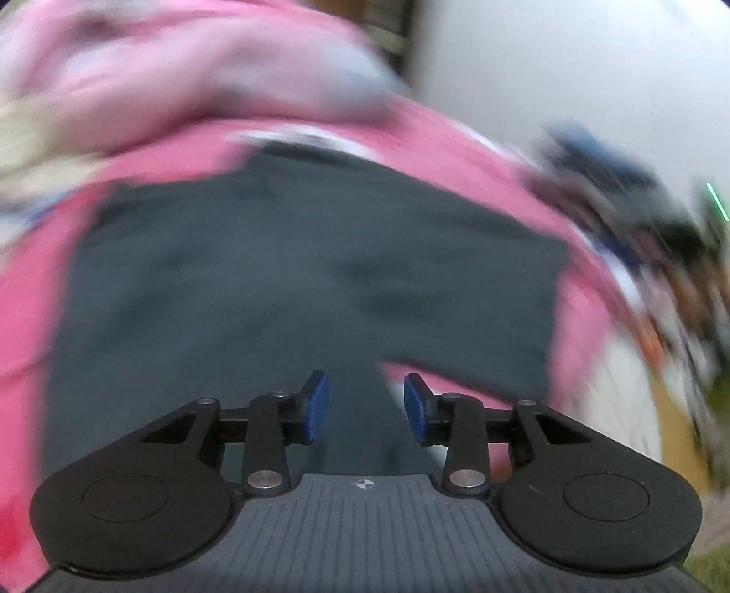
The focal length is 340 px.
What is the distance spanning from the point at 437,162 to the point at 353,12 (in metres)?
2.51

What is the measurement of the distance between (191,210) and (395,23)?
296.3 centimetres

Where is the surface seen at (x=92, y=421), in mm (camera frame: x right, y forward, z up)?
(-199, 169, -95)

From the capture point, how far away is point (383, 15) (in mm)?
2190

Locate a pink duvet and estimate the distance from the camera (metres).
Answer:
(183,78), 0.502 metres

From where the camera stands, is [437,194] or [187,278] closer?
[187,278]

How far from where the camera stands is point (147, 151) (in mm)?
542

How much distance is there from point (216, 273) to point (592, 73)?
5.630ft

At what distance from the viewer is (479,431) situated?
0.241 feet

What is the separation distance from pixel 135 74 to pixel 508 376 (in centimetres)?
78.5

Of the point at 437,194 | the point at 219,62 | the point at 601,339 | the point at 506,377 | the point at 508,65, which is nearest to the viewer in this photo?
the point at 506,377

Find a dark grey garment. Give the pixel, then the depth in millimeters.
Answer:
(292, 283), 287 millimeters

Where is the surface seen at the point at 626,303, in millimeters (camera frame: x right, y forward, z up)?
(380, 377, -18)

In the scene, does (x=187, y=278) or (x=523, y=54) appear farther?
(x=523, y=54)

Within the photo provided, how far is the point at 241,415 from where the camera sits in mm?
84

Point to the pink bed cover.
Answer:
[28,319]

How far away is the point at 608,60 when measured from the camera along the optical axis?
3.040 ft

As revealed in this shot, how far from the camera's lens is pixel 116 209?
34.2 cm

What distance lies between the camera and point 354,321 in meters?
0.27

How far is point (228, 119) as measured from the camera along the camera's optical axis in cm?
65.3
